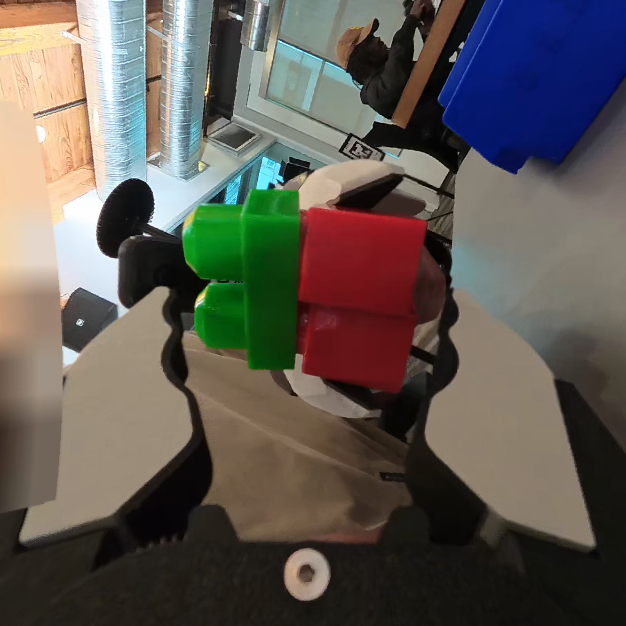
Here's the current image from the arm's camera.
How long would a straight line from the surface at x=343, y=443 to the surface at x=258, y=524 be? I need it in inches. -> 5 in
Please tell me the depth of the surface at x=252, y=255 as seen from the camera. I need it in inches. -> 5 in
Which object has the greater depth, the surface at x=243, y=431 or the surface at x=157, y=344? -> The surface at x=243, y=431
